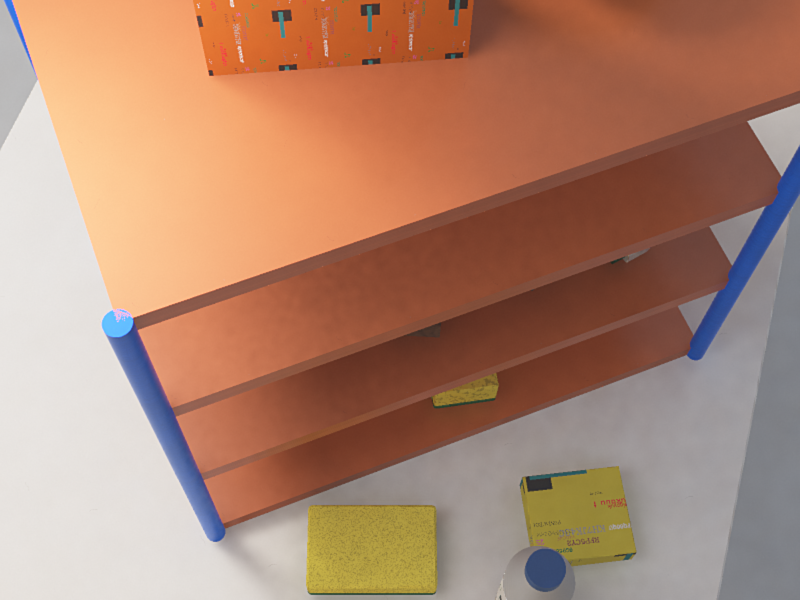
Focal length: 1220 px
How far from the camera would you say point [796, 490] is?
1935 mm
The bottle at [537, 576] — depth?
911 mm
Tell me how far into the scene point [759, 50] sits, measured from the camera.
756 mm
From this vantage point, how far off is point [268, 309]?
828 mm
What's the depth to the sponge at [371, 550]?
1027 mm
